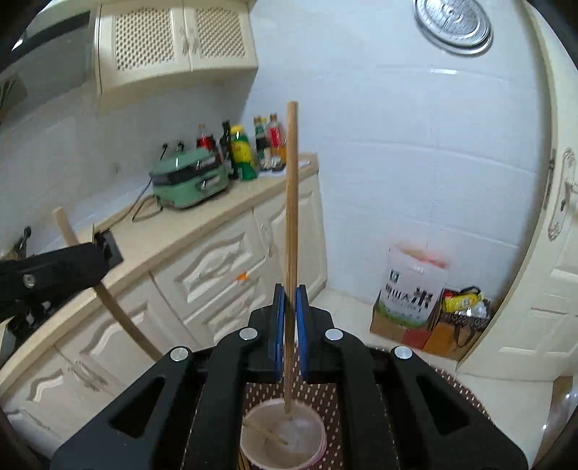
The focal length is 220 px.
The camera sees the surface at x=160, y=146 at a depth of 901mm.
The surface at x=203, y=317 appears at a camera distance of 685mm.
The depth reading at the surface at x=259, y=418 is 165mm.
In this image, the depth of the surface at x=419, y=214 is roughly 759mm.
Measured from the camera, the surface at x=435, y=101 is 512mm away.
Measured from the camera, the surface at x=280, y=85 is 857mm away.
